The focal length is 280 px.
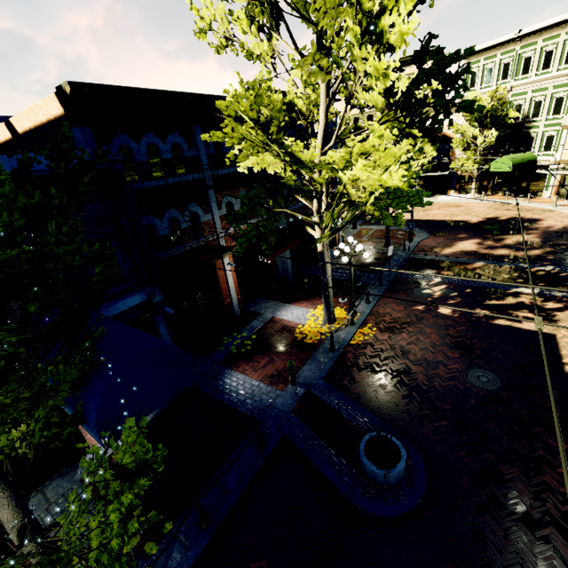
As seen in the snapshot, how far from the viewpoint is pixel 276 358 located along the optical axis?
1097 cm

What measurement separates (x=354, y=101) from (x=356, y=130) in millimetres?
1937

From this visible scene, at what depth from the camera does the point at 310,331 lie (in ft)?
40.3

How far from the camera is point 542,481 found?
20.7 feet

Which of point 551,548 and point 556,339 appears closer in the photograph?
point 551,548

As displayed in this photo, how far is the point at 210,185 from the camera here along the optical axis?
432 inches

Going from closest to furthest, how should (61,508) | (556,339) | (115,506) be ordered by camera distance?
(115,506), (61,508), (556,339)

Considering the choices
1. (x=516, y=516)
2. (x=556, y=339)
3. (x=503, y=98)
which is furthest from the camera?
(x=503, y=98)

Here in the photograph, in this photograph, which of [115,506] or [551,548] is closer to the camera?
[115,506]

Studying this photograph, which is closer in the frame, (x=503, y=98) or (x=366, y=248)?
(x=366, y=248)

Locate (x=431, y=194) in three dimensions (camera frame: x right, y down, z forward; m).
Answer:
(18.57, -11.21, 35.69)

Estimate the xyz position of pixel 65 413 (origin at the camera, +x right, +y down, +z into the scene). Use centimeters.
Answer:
(-588, 347, 763)

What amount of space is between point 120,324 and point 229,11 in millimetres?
10960

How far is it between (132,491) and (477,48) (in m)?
42.8

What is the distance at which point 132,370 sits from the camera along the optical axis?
4.93 m

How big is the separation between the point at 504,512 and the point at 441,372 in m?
4.09

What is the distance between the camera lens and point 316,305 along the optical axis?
46.6ft

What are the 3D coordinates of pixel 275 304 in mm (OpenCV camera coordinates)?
(-438, 1084, 14766)

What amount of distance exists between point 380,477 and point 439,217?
2583 cm

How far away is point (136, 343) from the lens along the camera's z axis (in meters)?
5.37

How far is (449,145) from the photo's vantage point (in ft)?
107

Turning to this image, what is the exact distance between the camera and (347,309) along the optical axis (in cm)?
1357

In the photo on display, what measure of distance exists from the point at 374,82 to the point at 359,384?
27.8 feet
